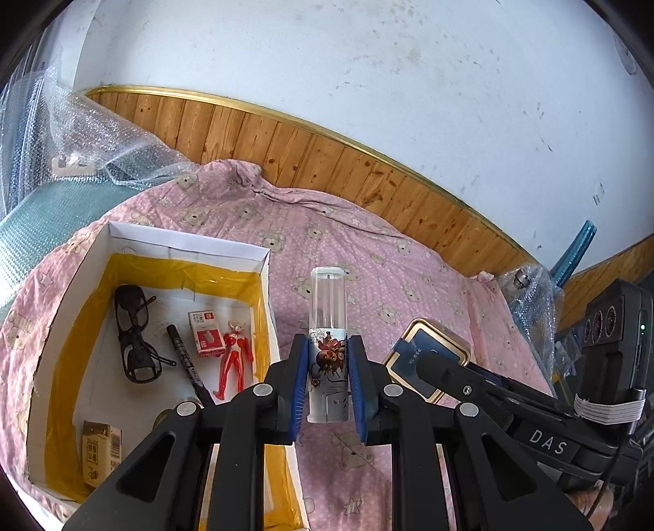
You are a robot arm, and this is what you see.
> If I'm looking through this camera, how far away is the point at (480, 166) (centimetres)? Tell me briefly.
The point at (480, 166) is at a depth of 59.9 centimetres.
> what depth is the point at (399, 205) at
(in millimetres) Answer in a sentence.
The camera is separated from the point at (399, 205) by 694 millimetres.
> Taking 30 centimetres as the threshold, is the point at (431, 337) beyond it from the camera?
no
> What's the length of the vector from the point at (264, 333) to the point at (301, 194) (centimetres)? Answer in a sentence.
The vector from the point at (264, 333) to the point at (301, 194) has a length of 47.7 centimetres.
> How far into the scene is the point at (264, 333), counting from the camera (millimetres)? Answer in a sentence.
Along the camera's viewing axis, the point at (264, 333) is 265 millimetres out.
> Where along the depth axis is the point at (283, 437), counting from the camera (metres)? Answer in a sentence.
The point at (283, 437) lies at roughly 0.066 metres from the camera.
